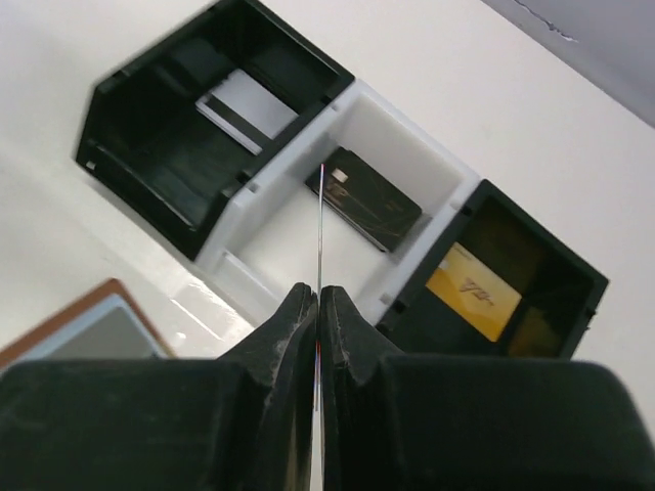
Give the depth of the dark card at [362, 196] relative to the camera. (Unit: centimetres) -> 34.8 cm or so.
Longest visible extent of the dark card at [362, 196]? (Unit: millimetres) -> close to 90 mm
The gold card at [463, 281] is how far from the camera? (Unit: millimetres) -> Looks like 349 mm.
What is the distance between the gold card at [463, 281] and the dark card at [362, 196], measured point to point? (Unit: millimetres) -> About 114 mm.
